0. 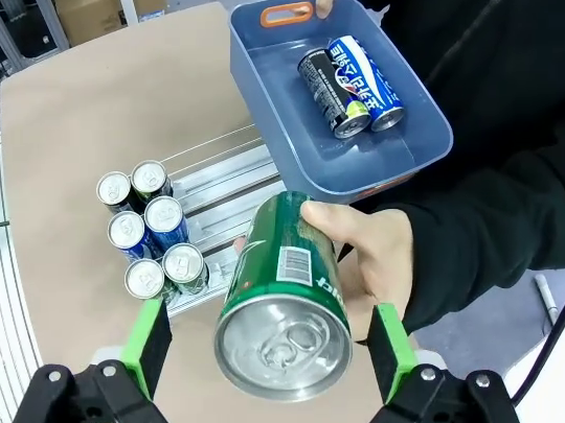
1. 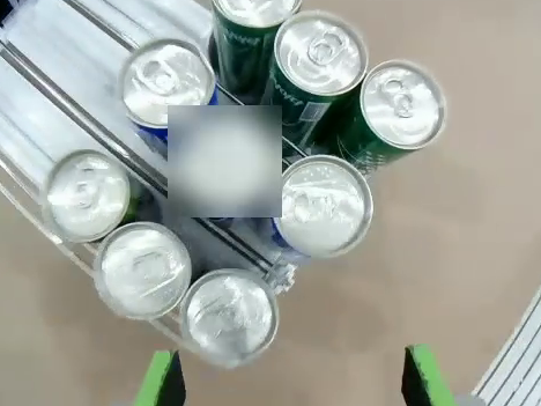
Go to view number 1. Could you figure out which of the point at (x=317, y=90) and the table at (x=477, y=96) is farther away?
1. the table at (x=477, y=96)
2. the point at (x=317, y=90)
1. the table at (x=477, y=96)
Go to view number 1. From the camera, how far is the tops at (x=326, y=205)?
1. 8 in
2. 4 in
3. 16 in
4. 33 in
1. 8 in
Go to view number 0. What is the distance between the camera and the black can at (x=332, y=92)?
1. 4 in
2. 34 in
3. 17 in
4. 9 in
3. 17 in
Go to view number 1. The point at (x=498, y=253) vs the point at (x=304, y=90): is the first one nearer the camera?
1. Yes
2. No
2. No
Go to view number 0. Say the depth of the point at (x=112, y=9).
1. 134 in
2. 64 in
2. 64 in
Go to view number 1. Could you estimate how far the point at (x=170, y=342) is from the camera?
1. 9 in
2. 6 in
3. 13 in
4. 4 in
3. 13 in
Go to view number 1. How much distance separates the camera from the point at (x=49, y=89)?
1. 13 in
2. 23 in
1. 13 in
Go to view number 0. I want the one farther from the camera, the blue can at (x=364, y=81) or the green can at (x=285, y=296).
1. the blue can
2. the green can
1. the blue can
